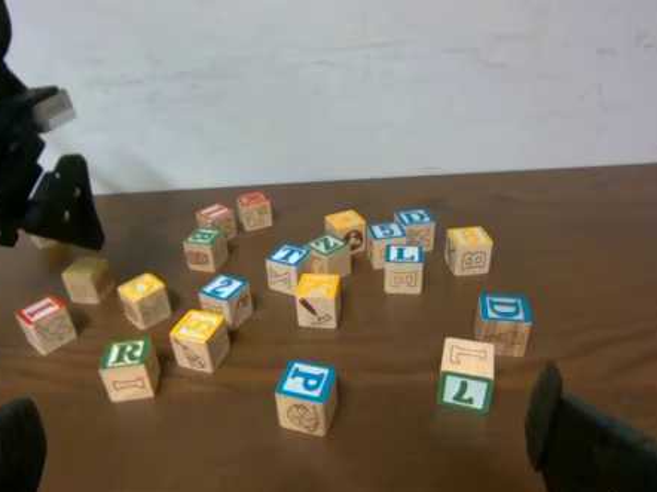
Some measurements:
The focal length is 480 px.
Looking down the gripper's axis, how far ahead of the tips is the green-faced cube @ column 464, row 376? 16.0 centimeters
For alignment with the green-faced cube @ column 464, row 376, would you move the gripper left or right? Right
